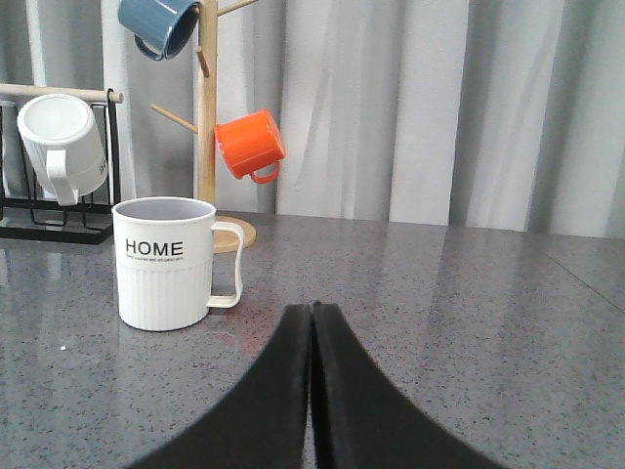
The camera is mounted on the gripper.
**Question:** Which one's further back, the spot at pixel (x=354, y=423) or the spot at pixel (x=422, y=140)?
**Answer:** Looks like the spot at pixel (x=422, y=140).

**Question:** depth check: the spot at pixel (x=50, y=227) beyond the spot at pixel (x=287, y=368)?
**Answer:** Yes

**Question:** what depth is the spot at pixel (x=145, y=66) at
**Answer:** It's roughly 71.8 cm from the lens.

